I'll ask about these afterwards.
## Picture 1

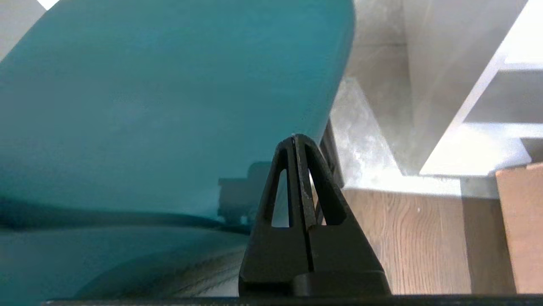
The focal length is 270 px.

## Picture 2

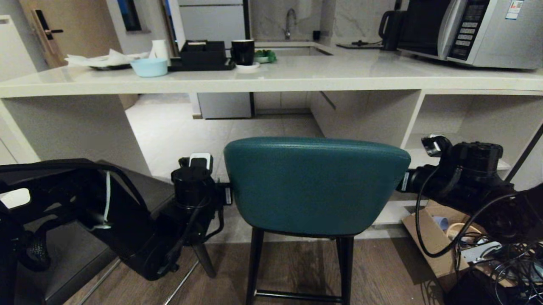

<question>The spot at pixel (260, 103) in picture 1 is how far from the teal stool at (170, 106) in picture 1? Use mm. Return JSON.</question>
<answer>{"result_mm": 86}</answer>
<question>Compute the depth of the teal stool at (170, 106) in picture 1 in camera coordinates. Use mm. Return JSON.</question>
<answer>{"result_mm": 252}</answer>
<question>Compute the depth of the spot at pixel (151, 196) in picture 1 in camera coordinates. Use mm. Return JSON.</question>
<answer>{"result_mm": 215}</answer>
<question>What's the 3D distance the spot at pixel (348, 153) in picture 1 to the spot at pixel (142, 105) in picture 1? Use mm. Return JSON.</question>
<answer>{"result_mm": 684}</answer>
